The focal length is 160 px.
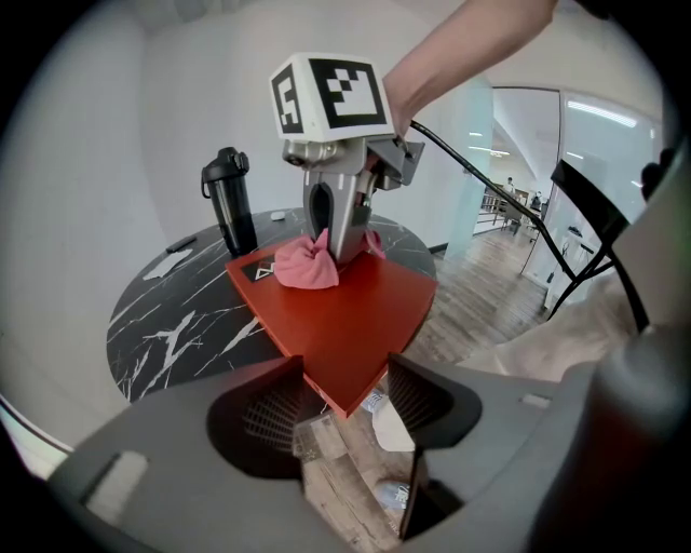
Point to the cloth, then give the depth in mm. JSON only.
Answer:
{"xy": [308, 264], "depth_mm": 153}

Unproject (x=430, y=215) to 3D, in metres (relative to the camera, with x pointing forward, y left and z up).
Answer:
(1.358, -0.774, 0.568)

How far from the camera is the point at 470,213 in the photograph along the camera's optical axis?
4.937 ft

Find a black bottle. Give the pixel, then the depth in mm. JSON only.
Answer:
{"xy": [229, 201], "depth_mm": 259}

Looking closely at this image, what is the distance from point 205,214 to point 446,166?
1.810 m

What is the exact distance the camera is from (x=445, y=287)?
52.04 inches

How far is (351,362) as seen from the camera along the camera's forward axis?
0.105 metres

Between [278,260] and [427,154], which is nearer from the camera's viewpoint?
[278,260]

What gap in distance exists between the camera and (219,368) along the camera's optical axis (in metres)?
0.123

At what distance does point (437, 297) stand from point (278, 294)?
1.351 meters

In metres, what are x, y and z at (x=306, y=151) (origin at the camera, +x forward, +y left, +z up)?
(0.124, 0.036, 0.114)

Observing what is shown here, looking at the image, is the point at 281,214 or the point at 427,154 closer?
the point at 281,214

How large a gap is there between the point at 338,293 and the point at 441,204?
5.378ft

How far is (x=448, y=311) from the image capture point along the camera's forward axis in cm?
110.1

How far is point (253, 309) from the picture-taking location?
14.9 cm

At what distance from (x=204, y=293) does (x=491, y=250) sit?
120.66 inches

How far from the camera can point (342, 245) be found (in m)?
0.158

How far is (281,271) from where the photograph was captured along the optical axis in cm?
15.5

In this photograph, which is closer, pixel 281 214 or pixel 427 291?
pixel 427 291
